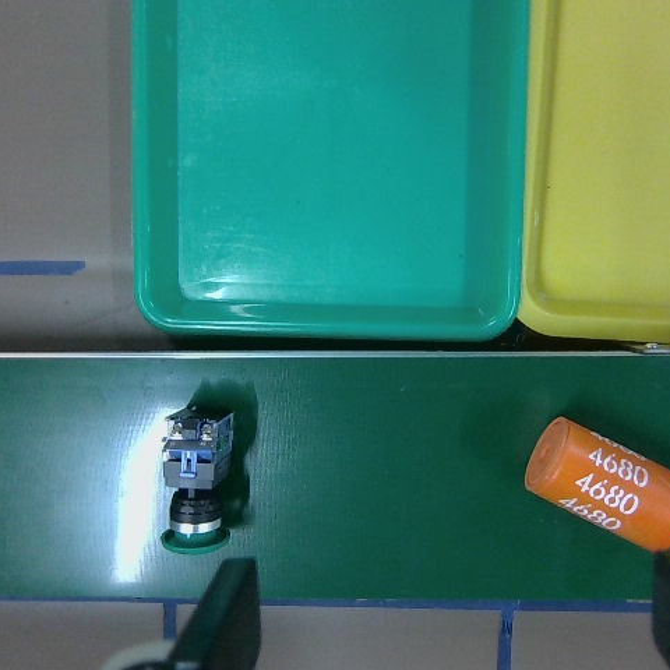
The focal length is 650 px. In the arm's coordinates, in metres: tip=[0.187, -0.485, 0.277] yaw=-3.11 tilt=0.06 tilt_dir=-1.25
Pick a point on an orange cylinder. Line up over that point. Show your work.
Orange cylinder: pixel (582, 471)
Spot straight below the gripper: (431, 410)
Gap right in the image ≈ 0.079 m
Gap up in the image ≈ -0.028 m
Image right, in the arm's axes = (cos(yaw), sin(yaw)) = (cos(-3.11), sin(-3.11)) = (-1.000, -0.032)
Image up, in the arm's axes = (-sin(yaw), cos(yaw)) = (0.032, -1.000)
Move = gap right × image right + gap up × image up = 0.079 × (-1.000, -0.032) + (-0.028) × (0.032, -1.000) = (-0.080, 0.025) m
New position = tip + move = (0.187, -0.485) + (-0.080, 0.025) = (0.107, -0.460) m
Distance to move = √((-0.080)² + 0.025²) = 0.084 m
Lined up before the move (within 0.02 m)? 0.084 ≥ 0.02, so no
